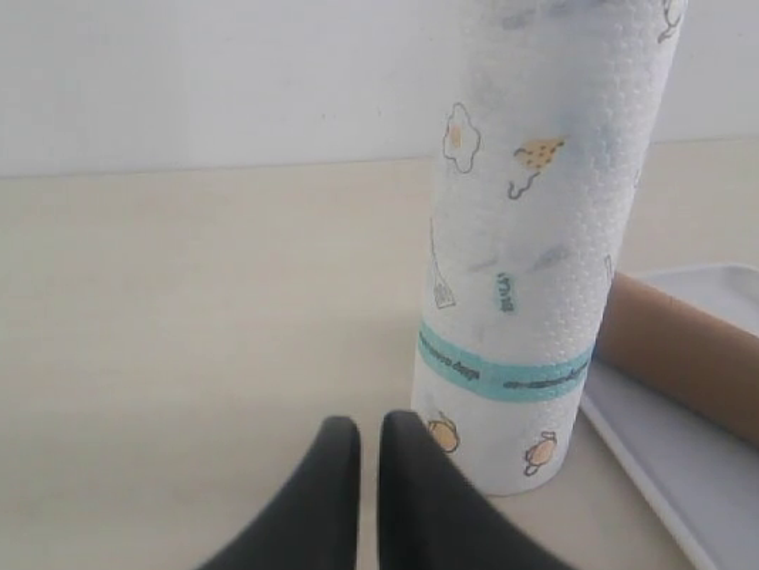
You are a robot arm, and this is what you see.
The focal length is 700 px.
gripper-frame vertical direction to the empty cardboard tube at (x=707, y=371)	Down
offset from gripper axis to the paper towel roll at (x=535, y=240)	Right: 0.061m and up: 0.003m
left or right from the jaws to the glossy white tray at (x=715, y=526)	Right
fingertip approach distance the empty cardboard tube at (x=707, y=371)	0.227m
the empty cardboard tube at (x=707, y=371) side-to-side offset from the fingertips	Right: 0.172m
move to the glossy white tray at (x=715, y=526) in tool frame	Right: 0.157m, down: 0.135m and forward: 0.168m
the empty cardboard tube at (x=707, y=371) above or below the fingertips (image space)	Above
